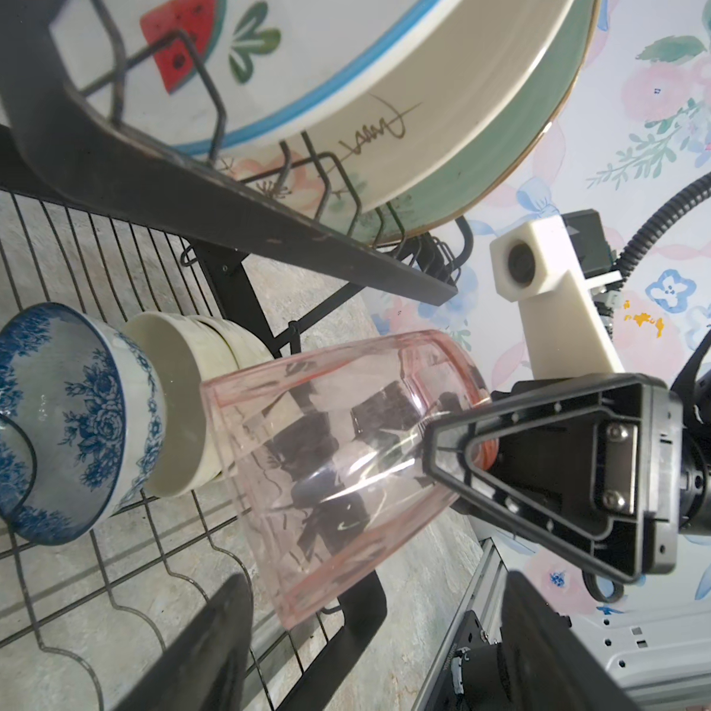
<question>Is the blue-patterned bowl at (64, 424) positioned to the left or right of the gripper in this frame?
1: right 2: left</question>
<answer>2: left</answer>
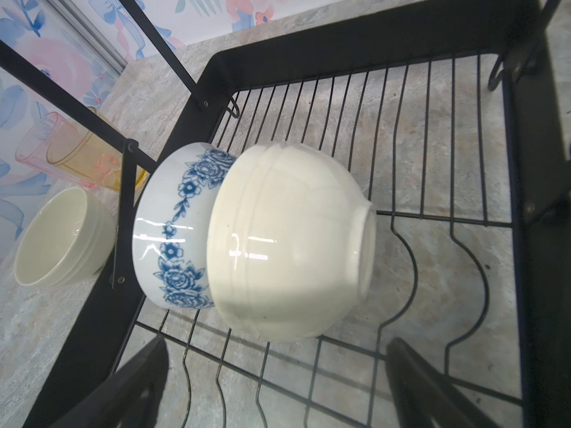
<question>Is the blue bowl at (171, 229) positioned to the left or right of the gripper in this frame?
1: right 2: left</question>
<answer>2: left</answer>
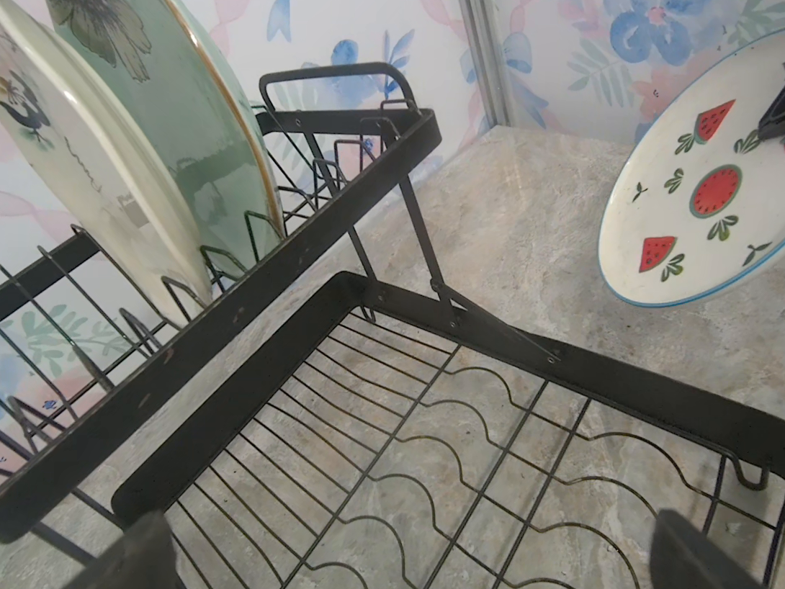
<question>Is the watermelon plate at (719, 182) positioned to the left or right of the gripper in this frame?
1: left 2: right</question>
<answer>2: right</answer>
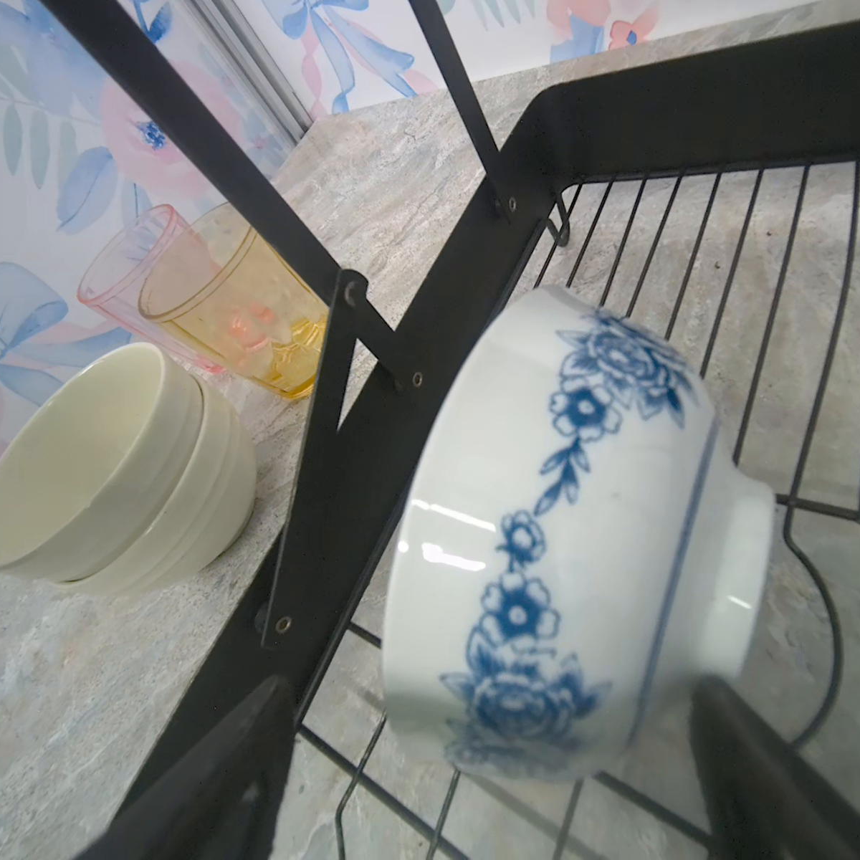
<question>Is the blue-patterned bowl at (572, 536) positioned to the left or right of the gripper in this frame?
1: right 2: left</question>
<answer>1: right</answer>
